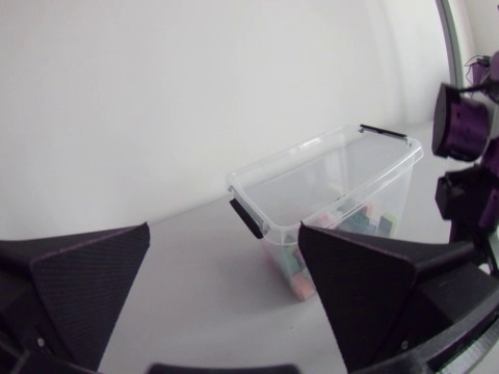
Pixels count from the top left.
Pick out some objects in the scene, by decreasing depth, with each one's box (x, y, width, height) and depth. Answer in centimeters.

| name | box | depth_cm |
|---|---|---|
| clear plastic storage box | [227, 128, 196, 172] | 43.0 |
| colored block | [378, 213, 18, 24] | 30.7 |
| colored block | [290, 272, 25, 28] | 28.5 |
| colored block | [273, 250, 28, 28] | 26.0 |

